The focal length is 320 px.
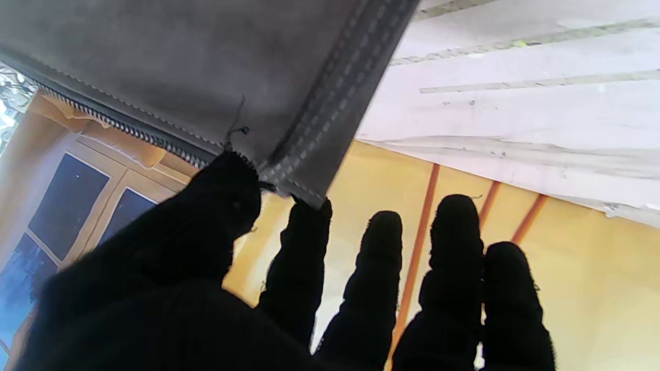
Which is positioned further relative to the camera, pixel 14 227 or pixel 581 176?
pixel 14 227

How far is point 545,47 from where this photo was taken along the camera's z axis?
8.70 inches

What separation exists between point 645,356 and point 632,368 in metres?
0.021

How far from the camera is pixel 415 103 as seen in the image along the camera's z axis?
367 millimetres

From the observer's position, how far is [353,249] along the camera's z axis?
492 mm

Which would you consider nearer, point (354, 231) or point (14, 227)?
point (354, 231)

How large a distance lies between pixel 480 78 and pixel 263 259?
40.9cm

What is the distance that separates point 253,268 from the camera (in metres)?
0.530

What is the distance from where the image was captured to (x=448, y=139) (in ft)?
1.374

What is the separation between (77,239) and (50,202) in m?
0.175

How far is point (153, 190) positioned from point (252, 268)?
31.1 cm

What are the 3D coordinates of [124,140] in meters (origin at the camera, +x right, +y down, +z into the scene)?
(-0.496, -0.107, 0.771)

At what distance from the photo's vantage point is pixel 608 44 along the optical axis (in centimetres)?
19.6

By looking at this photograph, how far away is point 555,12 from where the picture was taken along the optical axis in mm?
193

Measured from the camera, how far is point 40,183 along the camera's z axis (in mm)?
830

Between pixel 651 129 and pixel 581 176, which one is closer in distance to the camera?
pixel 651 129

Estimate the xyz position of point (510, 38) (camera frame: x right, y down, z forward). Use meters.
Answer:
(0.127, -0.103, 0.227)
